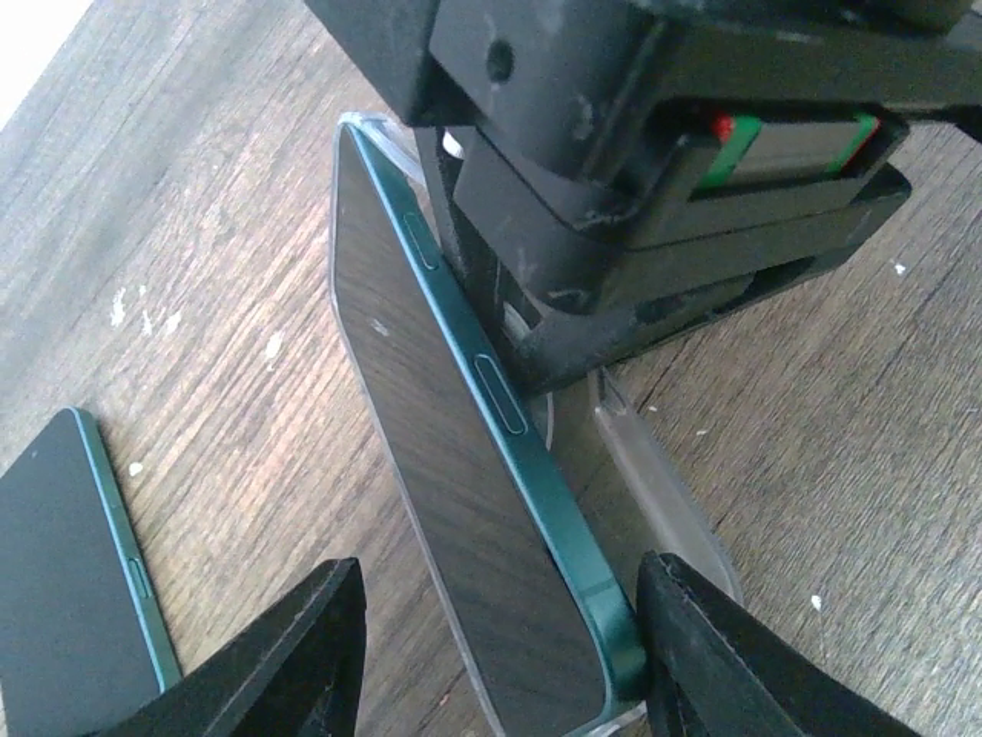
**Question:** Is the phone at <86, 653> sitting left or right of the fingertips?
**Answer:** left

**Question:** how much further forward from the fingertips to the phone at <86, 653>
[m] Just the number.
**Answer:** 0.072

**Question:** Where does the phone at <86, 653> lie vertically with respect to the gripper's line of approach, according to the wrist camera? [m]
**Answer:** 0.100 down

